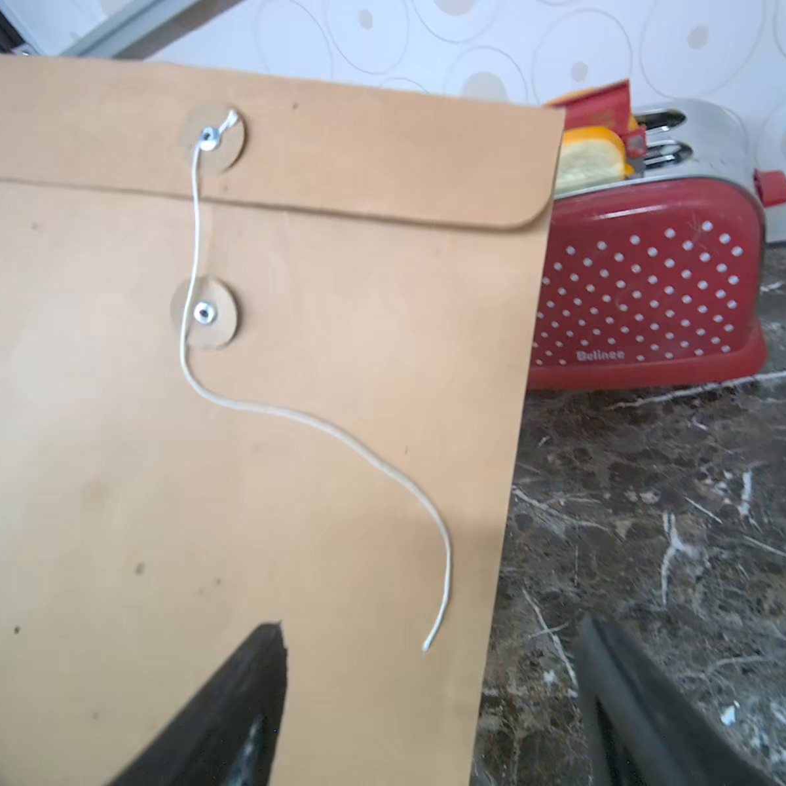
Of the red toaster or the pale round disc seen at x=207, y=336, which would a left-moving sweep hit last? the pale round disc
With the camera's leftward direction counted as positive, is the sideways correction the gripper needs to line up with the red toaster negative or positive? negative
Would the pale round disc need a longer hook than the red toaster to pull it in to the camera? no
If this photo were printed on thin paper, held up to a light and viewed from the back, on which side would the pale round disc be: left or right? right
